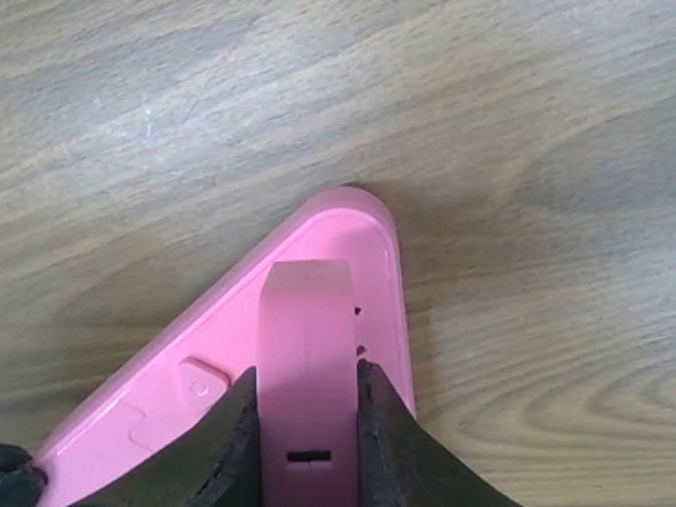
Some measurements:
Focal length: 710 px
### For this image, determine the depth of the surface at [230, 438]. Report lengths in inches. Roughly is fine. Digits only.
4

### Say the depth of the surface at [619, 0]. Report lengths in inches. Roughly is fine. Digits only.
7

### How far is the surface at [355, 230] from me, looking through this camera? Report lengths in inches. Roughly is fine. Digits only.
7

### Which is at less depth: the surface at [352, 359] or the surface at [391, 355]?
surface at [352, 359]

